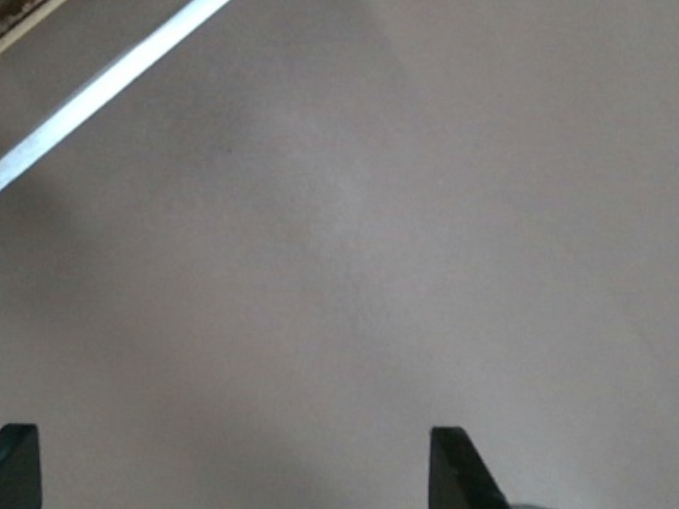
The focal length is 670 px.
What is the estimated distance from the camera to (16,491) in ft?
0.450

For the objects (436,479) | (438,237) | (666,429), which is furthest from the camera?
(666,429)

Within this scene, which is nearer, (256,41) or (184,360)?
(256,41)

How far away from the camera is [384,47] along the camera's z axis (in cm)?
38.1

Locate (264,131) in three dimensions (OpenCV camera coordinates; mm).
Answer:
(-42, -68, 363)

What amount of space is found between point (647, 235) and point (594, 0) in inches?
6.79

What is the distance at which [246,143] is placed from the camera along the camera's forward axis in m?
0.360

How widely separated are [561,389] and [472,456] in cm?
38.2

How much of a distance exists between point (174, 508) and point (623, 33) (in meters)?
0.415

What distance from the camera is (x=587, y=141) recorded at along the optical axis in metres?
0.457

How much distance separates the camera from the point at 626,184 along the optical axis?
18.88 inches

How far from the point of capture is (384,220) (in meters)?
0.407

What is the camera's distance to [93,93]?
0.648ft

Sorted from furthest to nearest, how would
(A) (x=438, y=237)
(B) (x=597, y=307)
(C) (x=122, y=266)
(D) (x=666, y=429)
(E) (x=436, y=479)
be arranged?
(D) (x=666, y=429) > (B) (x=597, y=307) > (A) (x=438, y=237) > (C) (x=122, y=266) > (E) (x=436, y=479)

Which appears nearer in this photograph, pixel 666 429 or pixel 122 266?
pixel 122 266

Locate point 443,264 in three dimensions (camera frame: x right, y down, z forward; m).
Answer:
(0.065, 0.006, 0.431)

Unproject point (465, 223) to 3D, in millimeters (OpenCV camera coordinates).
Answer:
(79, -20, 431)

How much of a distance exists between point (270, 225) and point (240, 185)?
29 millimetres

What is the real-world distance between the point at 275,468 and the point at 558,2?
13.41 inches

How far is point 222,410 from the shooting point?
0.391 m

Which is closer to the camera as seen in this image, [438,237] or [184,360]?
[184,360]

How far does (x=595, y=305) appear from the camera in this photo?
1.621 ft

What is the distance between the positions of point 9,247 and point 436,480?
25.9cm
